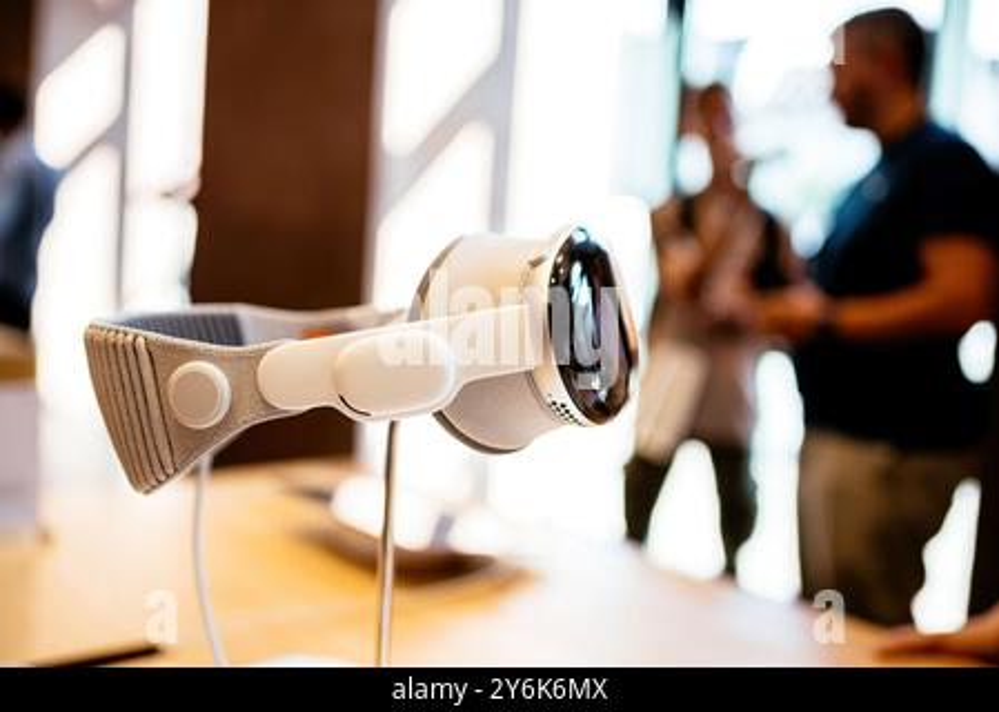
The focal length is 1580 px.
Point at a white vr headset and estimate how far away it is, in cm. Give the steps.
Location: (379, 366)
Edge pixels: (99, 397), (632, 325)
Apparent span = √((632 − 99)² + (397 − 325)²) = 538 px
True span ≈ 24.8 cm
Distance = focal length × true span / apparent span = 1580 × 24.8 / 538 = 72.8 cm
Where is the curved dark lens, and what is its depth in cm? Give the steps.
Location: (590, 328)
Edge pixels: (575, 230), (604, 421)
Apparent span = √((604 − 575)² + (421 − 230)²) = 193 px
True span ≈ 9.1 cm
Distance = focal length × true span / apparent span = 1580 × 9.1 / 193 = 74.5 cm
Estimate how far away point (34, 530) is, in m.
1.041
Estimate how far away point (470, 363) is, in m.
0.713
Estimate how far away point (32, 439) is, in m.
1.052
